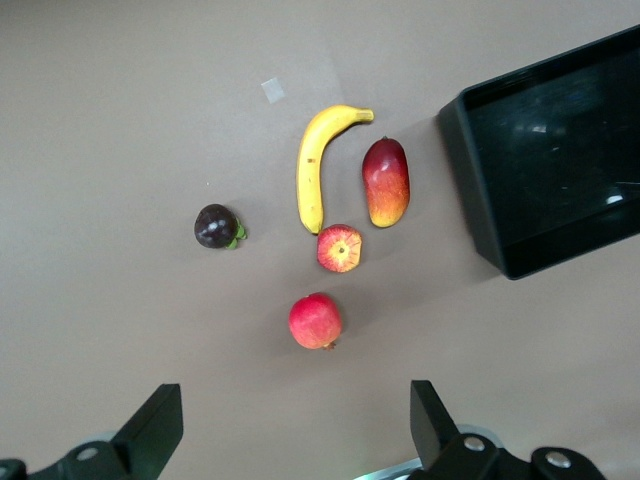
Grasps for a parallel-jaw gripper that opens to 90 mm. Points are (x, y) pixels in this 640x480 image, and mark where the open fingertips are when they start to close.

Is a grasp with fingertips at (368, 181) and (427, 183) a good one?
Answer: No

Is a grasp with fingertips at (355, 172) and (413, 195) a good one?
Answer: Yes

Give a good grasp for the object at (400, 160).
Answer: [[356, 187], [413, 177]]

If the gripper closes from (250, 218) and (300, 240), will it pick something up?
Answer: No

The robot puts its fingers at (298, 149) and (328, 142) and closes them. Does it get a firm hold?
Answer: No

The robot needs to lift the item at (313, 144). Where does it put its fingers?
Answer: [[291, 150], [328, 167]]

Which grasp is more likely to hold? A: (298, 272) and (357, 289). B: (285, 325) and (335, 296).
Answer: B

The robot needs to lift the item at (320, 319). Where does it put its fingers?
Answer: [[284, 321], [345, 320]]

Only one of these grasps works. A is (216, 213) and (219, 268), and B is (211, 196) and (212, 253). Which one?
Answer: B

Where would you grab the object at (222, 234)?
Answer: [[204, 199], [237, 251]]

